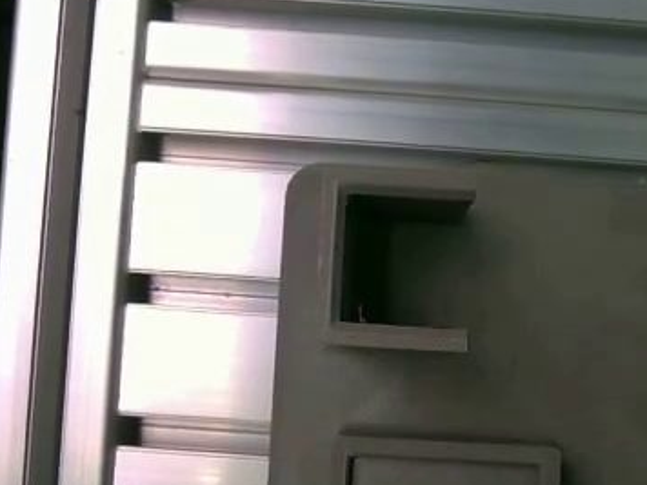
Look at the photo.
The real-world distance between the point at [489, 42] and the point at [142, 124] is approximately 10.1 cm.
From where the picture was taken, the point at [575, 469] is about 18.2 cm away.
Measured from the camera, the point at [142, 124] is 21.2 cm away.
By my estimate, the point at [153, 338] is 20.5 cm from the camera.
The range from the camera to the point at [213, 118] is 21.0 cm.
The point at [489, 42] appears at a camera distance of 20.6 cm.
Along the camera's viewing axis, the point at [408, 44] is 20.7 cm out.
The point at [82, 296] has a depth from the camera of 20.8 cm.
